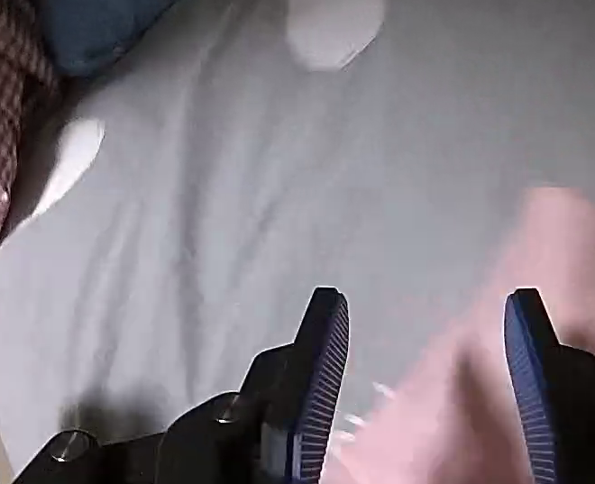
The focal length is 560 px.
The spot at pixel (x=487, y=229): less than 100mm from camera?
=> no
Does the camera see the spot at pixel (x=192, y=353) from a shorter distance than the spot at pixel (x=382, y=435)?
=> no
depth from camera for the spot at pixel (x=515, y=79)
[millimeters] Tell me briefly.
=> Close to 229mm.
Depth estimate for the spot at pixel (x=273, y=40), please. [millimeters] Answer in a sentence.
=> The spot at pixel (x=273, y=40) sits about 326mm away.
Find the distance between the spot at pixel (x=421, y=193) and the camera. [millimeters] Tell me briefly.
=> Somewhere near 230mm.
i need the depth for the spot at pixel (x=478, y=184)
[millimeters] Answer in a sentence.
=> The spot at pixel (x=478, y=184) sits about 217mm away.
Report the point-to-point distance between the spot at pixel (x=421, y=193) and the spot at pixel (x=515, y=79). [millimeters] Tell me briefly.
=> 69mm or so.
